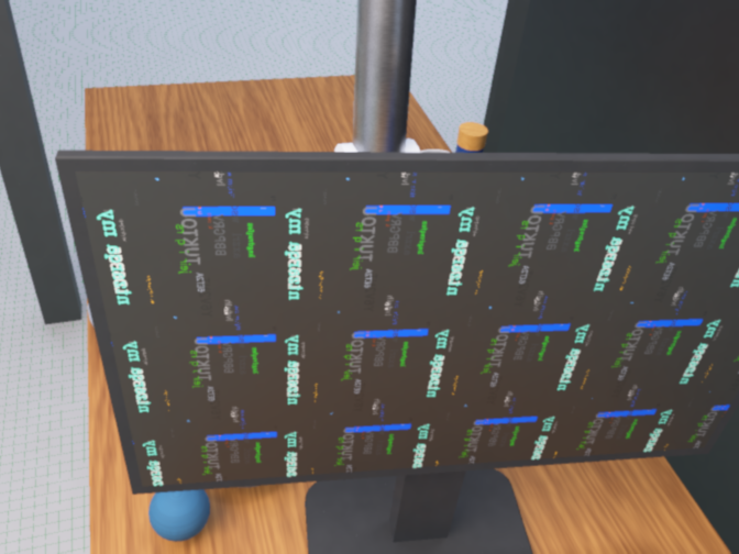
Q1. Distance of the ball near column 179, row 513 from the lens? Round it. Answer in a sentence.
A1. It's roughly 68 centimetres from the lens.

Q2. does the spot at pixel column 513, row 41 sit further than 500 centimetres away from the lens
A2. No

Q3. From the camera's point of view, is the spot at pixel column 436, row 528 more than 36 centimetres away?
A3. Yes

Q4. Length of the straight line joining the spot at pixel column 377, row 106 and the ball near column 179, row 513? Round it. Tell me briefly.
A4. Just about 49 centimetres.

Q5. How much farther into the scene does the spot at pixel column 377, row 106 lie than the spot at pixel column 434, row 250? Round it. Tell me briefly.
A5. 39 centimetres, approximately.

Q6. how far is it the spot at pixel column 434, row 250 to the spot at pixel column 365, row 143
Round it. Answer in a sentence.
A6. My estimate is 44 centimetres.

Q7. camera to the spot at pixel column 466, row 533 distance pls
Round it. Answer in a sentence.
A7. I'd estimate 73 centimetres.

